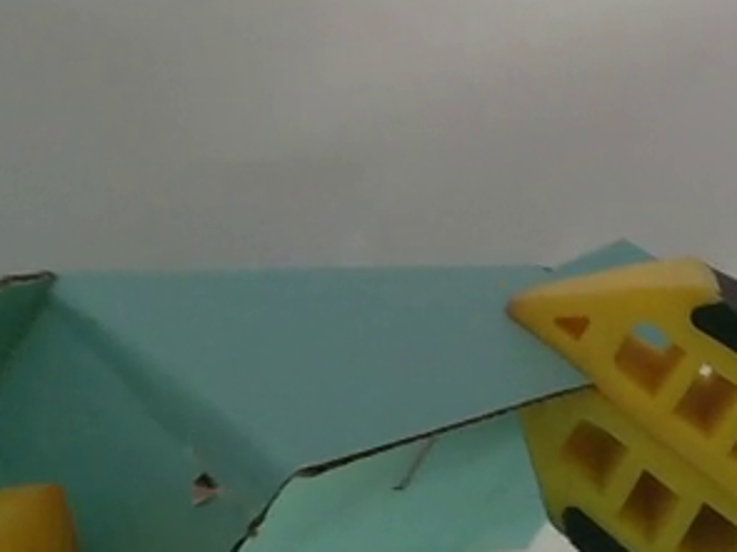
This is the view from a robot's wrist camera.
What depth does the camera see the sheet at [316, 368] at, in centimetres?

11.5

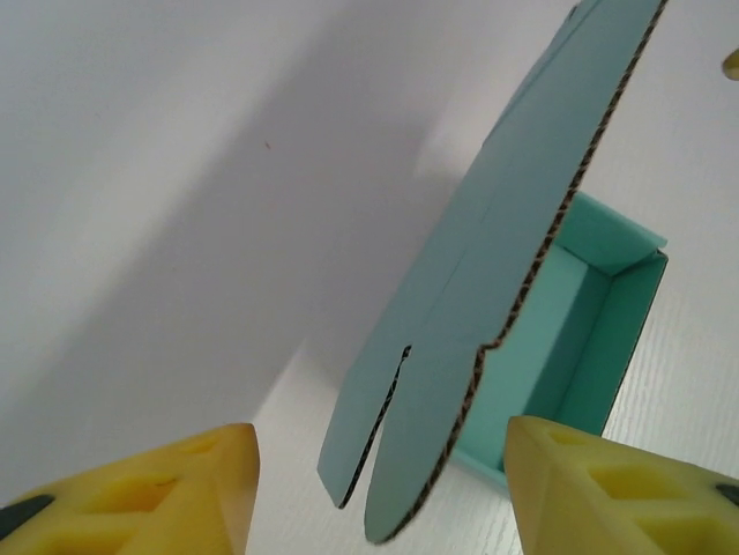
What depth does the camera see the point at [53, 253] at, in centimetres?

23.7

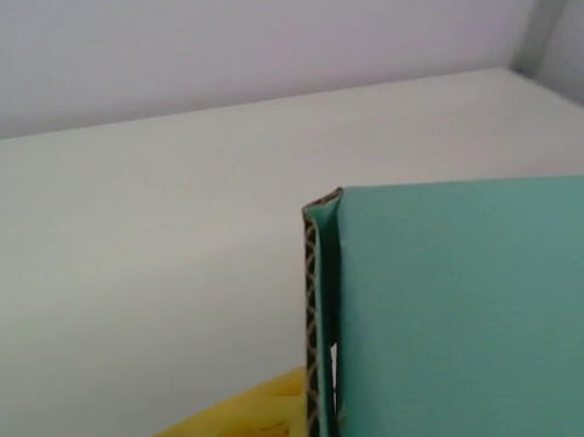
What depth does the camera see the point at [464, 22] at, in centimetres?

66.2

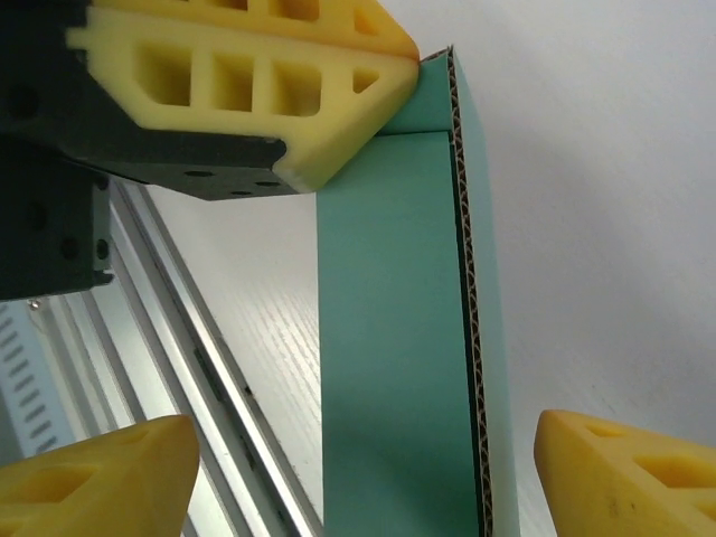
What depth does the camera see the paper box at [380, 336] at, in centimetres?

8.9

